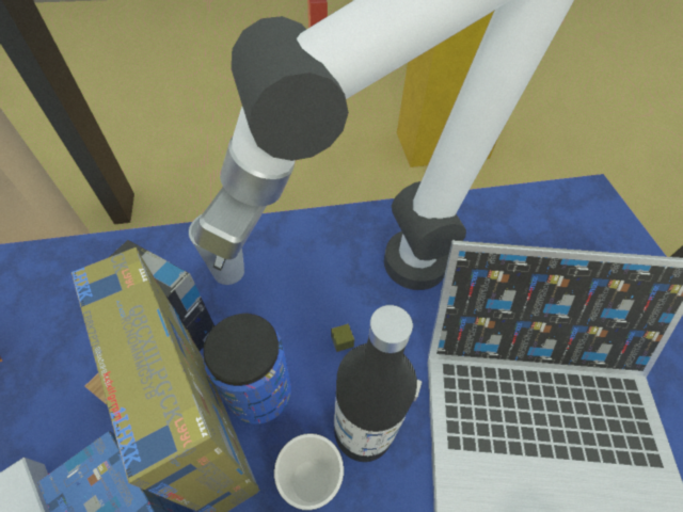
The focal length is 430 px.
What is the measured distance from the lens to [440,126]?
1.717 meters

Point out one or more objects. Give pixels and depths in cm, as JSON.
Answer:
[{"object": "jar", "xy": [248, 367], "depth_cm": 43.9}, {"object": "box", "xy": [159, 390], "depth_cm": 31.0}, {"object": "bottle", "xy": [375, 387], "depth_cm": 35.8}, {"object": "cup", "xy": [308, 472], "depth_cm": 51.8}]

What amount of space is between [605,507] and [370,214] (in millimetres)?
521

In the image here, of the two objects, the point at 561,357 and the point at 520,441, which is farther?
the point at 561,357

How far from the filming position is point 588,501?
1.639 ft

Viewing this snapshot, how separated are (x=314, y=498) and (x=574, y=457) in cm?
32.2

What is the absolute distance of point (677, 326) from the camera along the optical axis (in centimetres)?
65.1

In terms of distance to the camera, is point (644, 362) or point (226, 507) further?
point (644, 362)

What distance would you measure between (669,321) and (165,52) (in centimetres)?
260.0

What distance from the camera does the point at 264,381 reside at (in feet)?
1.476

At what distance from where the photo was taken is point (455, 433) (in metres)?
0.540

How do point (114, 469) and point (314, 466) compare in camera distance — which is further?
point (314, 466)

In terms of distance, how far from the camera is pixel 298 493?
504 millimetres

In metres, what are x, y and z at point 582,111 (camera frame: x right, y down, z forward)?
(1.211, -0.728, 2.151)

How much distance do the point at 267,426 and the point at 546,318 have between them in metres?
0.387

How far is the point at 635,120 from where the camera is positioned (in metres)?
2.121

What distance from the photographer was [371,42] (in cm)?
32.3

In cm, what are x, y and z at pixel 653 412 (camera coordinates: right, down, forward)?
(41.1, 20.6, 56.2)
